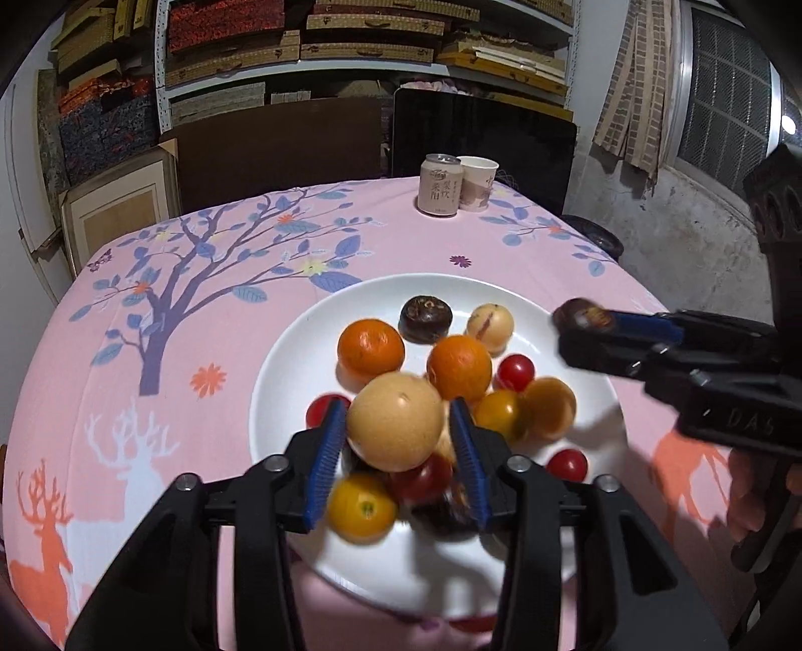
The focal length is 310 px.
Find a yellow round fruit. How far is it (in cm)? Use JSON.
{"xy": [394, 421], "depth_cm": 10.4}
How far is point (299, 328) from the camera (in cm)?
21.7
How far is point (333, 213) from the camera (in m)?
0.43
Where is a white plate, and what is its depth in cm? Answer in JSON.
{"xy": [407, 573], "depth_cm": 12.4}
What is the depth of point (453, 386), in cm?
18.5
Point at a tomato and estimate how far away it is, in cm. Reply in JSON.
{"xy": [516, 369], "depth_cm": 20.9}
